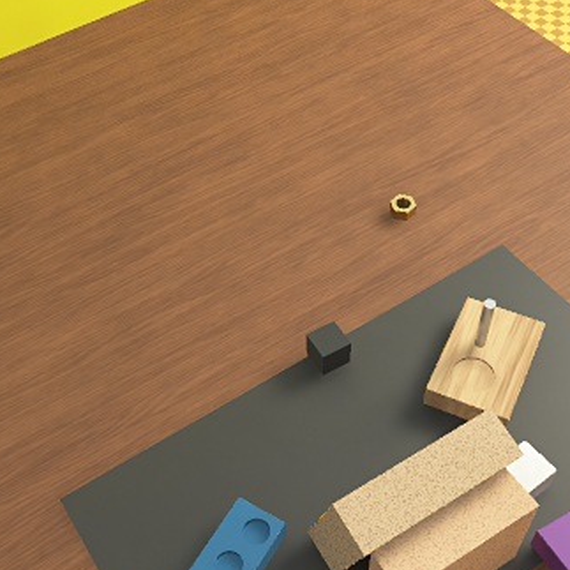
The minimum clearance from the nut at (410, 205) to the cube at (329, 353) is 7 in.
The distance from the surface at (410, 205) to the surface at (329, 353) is 9 in.
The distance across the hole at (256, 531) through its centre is 1 in.
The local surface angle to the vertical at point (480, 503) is 90 degrees.
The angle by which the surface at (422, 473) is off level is 17 degrees.
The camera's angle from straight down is 39 degrees.
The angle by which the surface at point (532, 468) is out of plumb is 90 degrees.
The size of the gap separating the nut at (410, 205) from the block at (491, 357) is 6 in.
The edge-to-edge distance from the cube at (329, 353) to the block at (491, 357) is 3 in.
